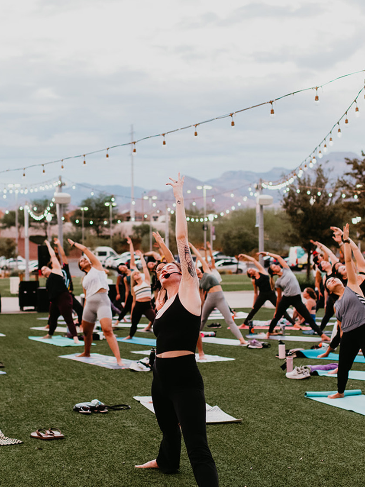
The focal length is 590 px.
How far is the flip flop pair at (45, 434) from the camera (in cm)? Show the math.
Opposite edges: (30, 436), (63, 434)
Actual size: about 31.1 cm
Apparent size = sqrt((63 - 30)^2 + (436 - 434)^2) = 33 px
Distance from the camera = focal length * actual size / apparent size = 590 * 31.1 / 33 = 556.0 cm
